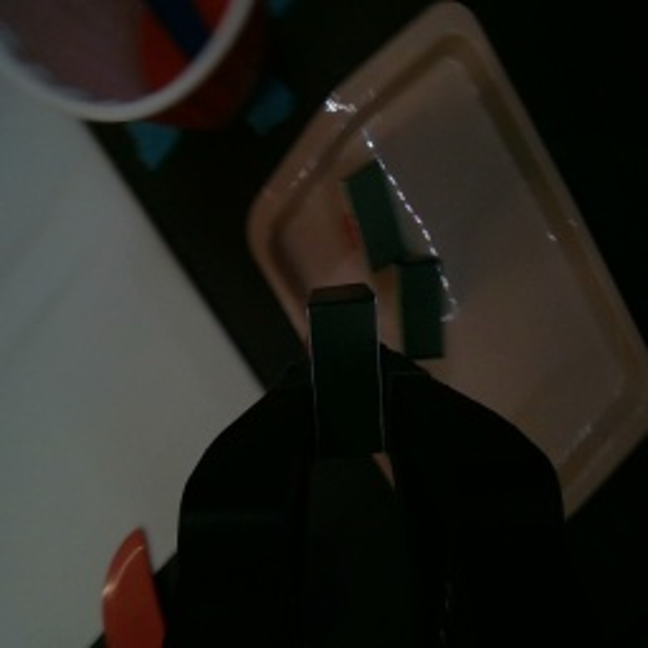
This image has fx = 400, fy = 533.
In three-dimensional space, how far apart are the spot at (512,135) and the pink tray at (545,216)?
[A] 8 centimetres [B] 1 centimetre [C] 2 centimetres [D] 4 centimetres
D
Give the depth of the pink tray at (545,216) relative to the camera.
[A] 22 centimetres [B] 14 centimetres [C] 33 centimetres
A
Need depth of the spot at (239,375) from the camera.
[A] 23 centimetres [B] 39 centimetres
A
How far is the spot at (512,135) from me, looking through this camera?
[A] 11 centimetres [B] 21 centimetres
B
Is distance camera to the spot at (160,158) smaller than 40 centimetres?
[A] No [B] Yes
B
Say the depth of the spot at (117,272).
[A] 37 centimetres [B] 23 centimetres [C] 8 centimetres [D] 14 centimetres
B
The spot at (494,173) is how far from the spot at (274,41)?
[A] 26 centimetres [B] 13 centimetres
B
